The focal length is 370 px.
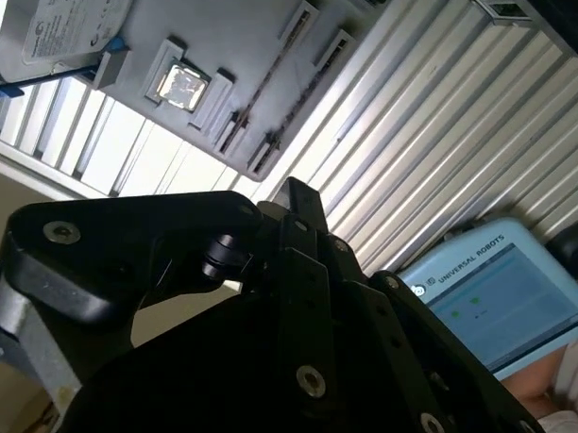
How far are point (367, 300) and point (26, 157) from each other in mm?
397

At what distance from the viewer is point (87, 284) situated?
2.59 inches

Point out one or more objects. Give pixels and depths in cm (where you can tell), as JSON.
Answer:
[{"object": "pendant", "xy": [493, 298], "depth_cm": 42.5}, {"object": "person", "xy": [561, 382]}]

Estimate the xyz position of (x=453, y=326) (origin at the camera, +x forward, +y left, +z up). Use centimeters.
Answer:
(44.8, -19.7, -13.2)

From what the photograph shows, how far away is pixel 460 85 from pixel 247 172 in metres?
0.212

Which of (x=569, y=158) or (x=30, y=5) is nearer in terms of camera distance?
(x=30, y=5)

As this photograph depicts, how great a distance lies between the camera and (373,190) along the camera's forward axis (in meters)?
0.388

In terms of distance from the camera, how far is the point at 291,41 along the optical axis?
12.02 inches

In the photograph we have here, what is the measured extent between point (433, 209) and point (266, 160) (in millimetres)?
190

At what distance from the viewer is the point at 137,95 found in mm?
329

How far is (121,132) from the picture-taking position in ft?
1.160

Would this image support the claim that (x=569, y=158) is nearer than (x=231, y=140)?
No

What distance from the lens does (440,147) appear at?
36.6 centimetres

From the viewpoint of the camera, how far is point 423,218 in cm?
40.5

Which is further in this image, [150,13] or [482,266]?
[482,266]

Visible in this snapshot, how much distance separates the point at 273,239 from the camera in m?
0.111

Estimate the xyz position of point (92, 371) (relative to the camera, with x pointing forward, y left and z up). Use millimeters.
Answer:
(63, 33, -26)

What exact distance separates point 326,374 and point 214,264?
5.0 cm
